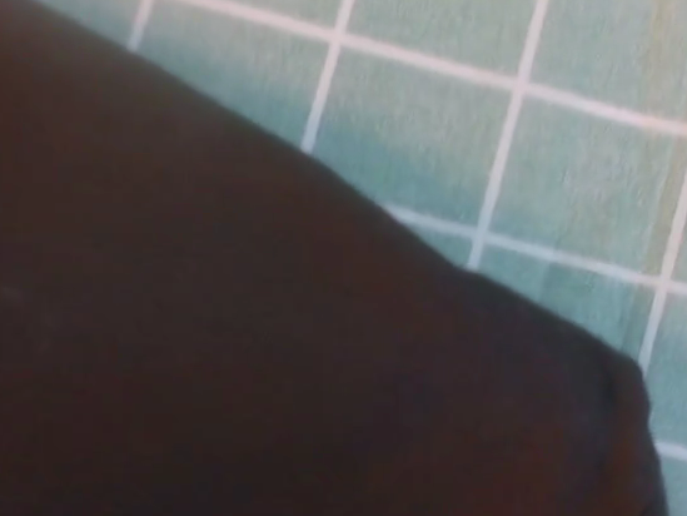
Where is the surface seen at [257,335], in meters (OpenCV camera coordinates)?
(-0.020, 0.018, 0.270)

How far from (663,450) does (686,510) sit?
0.015 m

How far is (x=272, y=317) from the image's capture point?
0.271 meters

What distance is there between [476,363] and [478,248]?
2.9 centimetres

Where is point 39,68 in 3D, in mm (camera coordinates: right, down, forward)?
(-73, -46, 285)

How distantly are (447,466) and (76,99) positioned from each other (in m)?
0.125

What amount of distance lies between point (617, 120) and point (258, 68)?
0.298 feet

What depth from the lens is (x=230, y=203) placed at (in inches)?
10.94

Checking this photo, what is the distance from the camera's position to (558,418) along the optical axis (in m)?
0.265

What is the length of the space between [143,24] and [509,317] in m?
0.116

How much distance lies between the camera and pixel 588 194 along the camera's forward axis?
0.909ft

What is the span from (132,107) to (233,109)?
0.079 feet

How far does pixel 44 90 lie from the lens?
11.16 inches

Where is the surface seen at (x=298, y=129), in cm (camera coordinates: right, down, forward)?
(-1.1, -3.2, 28.4)

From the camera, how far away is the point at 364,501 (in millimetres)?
265

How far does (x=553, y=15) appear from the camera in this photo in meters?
0.282

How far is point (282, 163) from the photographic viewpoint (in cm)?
28.3

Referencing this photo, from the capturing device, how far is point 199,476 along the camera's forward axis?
267 mm
